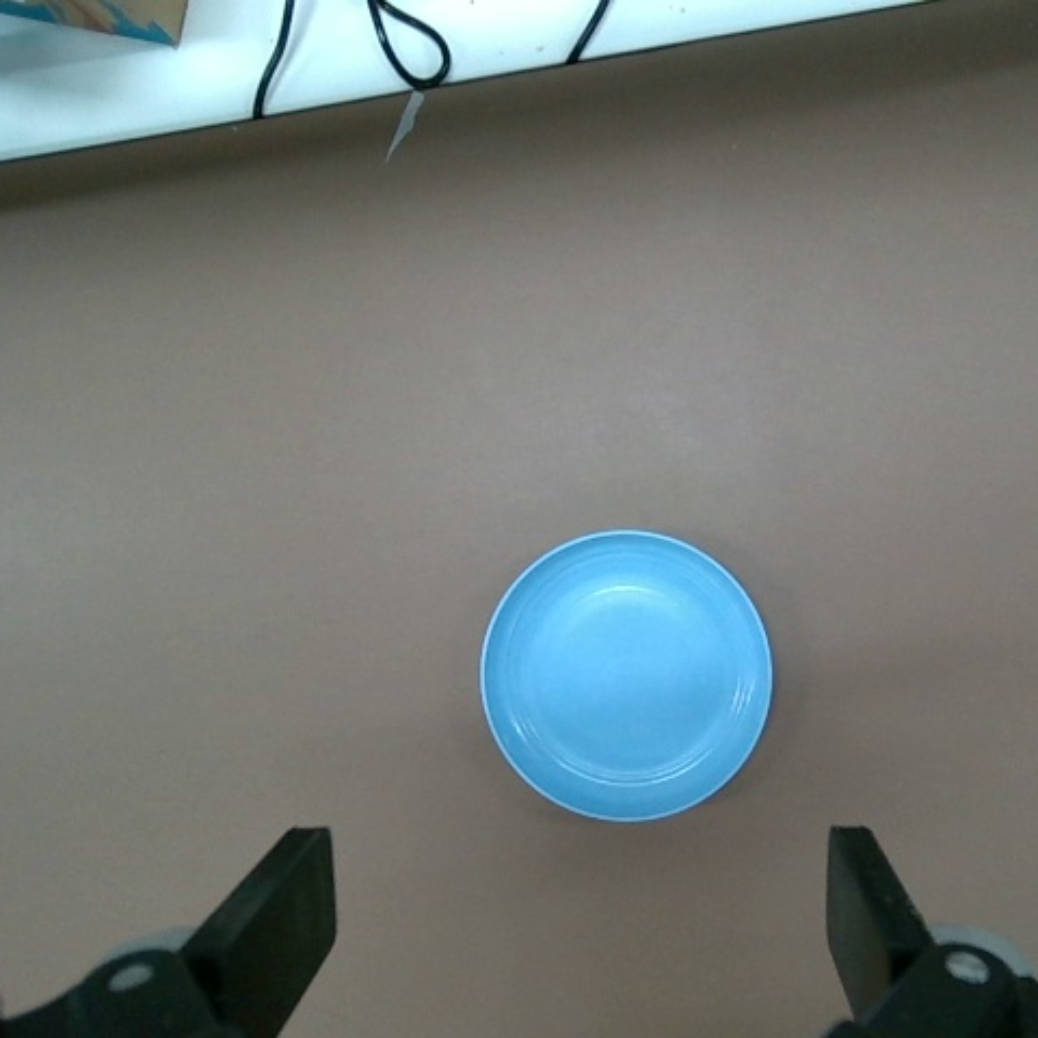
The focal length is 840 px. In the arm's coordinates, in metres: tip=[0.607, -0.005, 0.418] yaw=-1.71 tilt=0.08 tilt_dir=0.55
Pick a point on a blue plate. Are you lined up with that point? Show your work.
Blue plate: pixel (626, 675)
Where the gripper would land: (652, 601)
Error right in the picture ≈ -0.019 m
Error up in the picture ≈ -0.051 m
Picture right, in the arm's axes = (cos(yaw), sin(yaw)) = (cos(-1.71), sin(-1.71)) = (-0.139, -0.990)
Picture up, in the arm's axes = (-sin(yaw), cos(yaw)) = (0.990, -0.139)
Move = error right * picture right + error up * picture up = -0.019 * (-0.139, -0.990) + (-0.051) * (0.990, -0.139) = (-0.048, 0.026) m
New position = tip + move = (0.607, -0.005) + (-0.048, 0.026) = (0.559, 0.021) m
Distance to move = sqrt((-0.048)^2 + 0.026^2) = 0.055 m
Lined up (within 0.02 m)? 0.055 >= 0.02, so no
